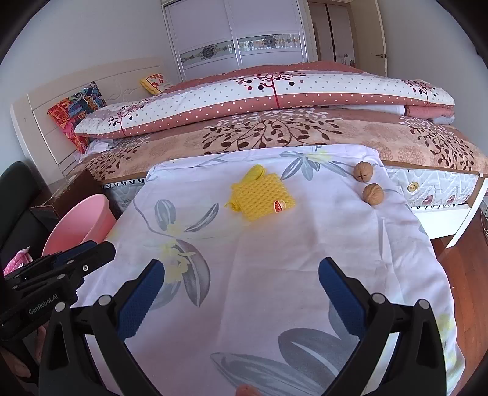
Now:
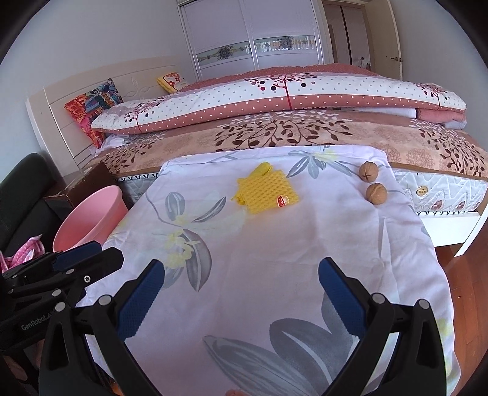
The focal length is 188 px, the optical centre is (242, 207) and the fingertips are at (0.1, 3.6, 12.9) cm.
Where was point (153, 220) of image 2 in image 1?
[143, 230]
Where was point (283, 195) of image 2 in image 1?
[279, 199]
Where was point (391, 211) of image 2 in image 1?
[388, 211]
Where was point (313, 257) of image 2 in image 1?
[315, 263]
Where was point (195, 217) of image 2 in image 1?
[187, 225]
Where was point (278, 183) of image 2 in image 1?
[273, 187]
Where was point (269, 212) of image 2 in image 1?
[267, 218]
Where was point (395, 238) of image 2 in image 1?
[395, 239]
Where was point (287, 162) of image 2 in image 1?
[280, 164]
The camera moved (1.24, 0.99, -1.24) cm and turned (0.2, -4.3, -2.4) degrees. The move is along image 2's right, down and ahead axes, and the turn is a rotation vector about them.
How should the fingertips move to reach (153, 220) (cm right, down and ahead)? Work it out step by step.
In image 1: (143, 230)
Lens distortion: too large to triangulate
Estimated depth ≈ 30.1 cm
Right of the camera ≈ -15.5 cm
Down from the camera ≈ 2.3 cm
Offset = (right, down, depth) - fingertips = (-15.5, 2.3, 30.1) - (0.1, 3.6, 12.9) = (-15.6, -1.3, 17.2) cm
Would closing now pinch that exact spot? no
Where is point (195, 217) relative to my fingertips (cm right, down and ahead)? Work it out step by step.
In image 1: (187, 225)
Lens distortion: small
Without the rotation = (187, 225) rotated by (-0.2, 4.3, 2.4) degrees = (201, 223)
Shift in x = 201 - 195 = 6 px, too small to triangulate
Estimated depth ≈ 28.8 cm
Right of the camera ≈ -7.4 cm
Down from the camera ≈ 1.5 cm
Offset = (right, down, depth) - fingertips = (-7.4, 1.5, 28.8) - (0.1, 3.6, 12.9) = (-7.5, -2.1, 15.9) cm
Would closing now pinch that exact spot? no
